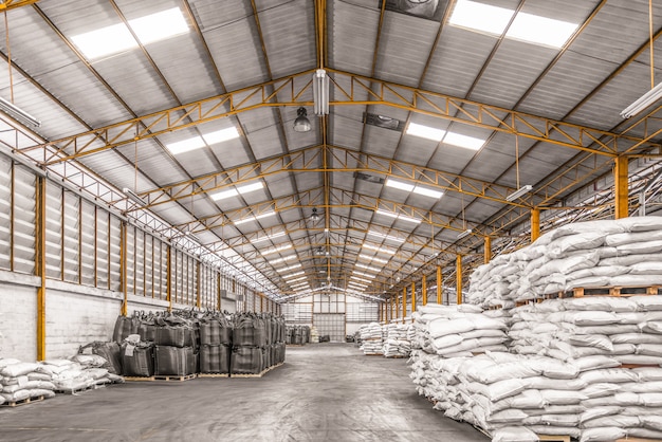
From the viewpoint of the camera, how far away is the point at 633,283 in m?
5.79

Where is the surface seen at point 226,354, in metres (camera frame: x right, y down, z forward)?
(-2.78, 3.57, 13.70)

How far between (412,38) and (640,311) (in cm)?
651

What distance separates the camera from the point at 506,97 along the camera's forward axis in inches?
446

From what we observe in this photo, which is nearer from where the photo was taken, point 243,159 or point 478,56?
point 478,56

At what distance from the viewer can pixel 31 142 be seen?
11.6m

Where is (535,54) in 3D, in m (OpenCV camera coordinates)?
(3.78, -3.08, 9.48)

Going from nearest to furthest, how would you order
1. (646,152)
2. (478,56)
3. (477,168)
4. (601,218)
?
(478,56) → (646,152) → (477,168) → (601,218)

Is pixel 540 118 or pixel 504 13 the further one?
pixel 540 118

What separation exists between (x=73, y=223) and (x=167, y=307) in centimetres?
779

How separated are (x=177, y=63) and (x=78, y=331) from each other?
7.76 m

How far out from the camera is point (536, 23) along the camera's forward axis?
8.77m

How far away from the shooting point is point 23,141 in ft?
37.3

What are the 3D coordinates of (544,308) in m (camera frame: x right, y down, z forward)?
(2.74, 1.12, 6.59)

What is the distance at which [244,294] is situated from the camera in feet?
122

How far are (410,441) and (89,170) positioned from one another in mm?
11594

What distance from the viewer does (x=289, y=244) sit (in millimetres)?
29469

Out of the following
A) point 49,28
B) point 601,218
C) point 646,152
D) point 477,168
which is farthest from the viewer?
point 601,218

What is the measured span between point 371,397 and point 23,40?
8768 millimetres

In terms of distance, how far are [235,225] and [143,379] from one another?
10816 millimetres

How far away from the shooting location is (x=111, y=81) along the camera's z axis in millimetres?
10359

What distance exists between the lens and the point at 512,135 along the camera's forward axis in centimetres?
1287

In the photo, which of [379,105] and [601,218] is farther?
[601,218]
